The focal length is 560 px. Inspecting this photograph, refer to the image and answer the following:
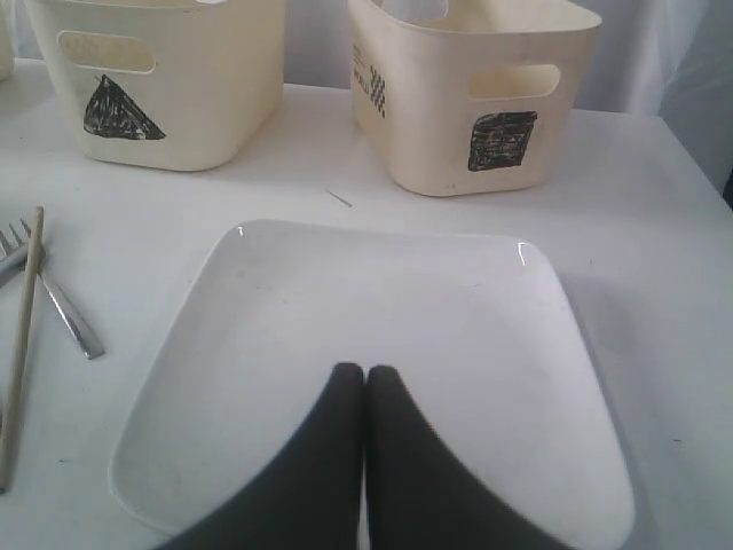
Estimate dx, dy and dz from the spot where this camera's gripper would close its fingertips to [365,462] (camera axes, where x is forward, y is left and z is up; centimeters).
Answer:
(-2.3, -0.1, -0.4)

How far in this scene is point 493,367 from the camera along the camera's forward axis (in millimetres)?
350

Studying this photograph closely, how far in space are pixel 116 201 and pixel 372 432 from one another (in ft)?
1.542

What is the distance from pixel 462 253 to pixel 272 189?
19.5 cm

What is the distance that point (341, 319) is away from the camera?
1.252 feet

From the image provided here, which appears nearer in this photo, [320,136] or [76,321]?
[76,321]

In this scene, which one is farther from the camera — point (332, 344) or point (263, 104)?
point (263, 104)

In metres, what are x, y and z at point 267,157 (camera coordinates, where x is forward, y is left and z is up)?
(0.574, 0.099, 0.097)

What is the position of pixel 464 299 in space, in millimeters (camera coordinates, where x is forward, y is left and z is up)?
(400, -70, -33)

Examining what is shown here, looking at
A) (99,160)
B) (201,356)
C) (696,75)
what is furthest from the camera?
(696,75)

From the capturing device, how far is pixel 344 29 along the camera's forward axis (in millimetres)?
753

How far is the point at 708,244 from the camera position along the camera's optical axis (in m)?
0.468

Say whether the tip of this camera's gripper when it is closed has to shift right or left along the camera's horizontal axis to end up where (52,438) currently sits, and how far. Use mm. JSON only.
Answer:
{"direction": "left", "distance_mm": 167}

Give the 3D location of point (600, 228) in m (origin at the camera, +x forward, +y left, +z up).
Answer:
(0.484, -0.201, 0.021)

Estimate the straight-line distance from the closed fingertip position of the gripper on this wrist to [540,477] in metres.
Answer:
0.211

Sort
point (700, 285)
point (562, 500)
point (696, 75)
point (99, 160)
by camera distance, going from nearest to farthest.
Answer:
point (562, 500) < point (700, 285) < point (99, 160) < point (696, 75)

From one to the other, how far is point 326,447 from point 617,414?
0.294 meters

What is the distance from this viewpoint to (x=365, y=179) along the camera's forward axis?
0.544 meters

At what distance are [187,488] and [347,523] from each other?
0.250 metres

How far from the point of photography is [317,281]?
0.413 m

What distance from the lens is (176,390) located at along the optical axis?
32.6 cm

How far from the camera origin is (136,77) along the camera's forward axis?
470 millimetres

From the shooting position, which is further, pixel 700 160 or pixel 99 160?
pixel 700 160

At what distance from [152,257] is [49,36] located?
19.4 centimetres

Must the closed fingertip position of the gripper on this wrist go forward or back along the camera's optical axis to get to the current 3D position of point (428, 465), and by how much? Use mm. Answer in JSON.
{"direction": "back", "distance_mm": 42}

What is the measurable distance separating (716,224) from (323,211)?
1.120 feet

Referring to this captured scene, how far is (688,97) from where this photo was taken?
0.743 metres
